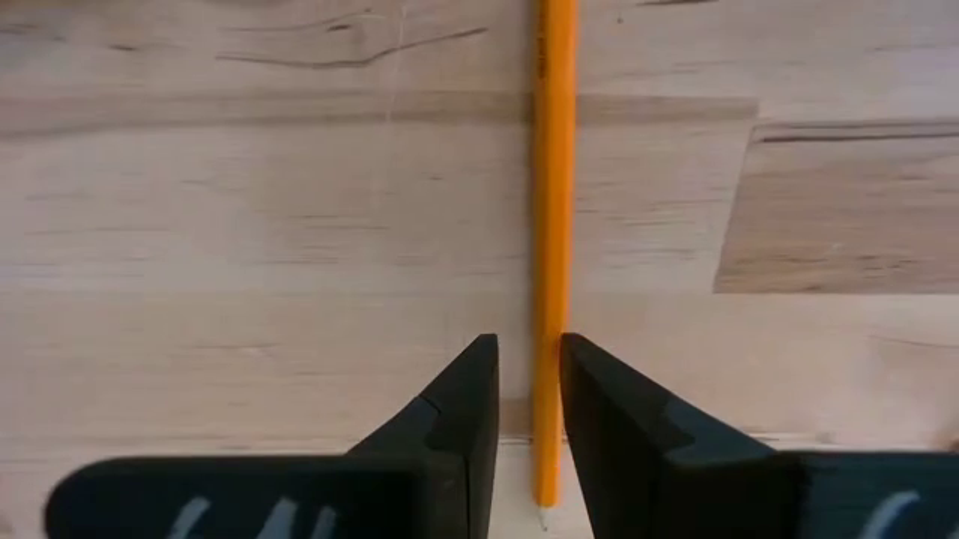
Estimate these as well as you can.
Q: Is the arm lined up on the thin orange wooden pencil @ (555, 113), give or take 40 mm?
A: no
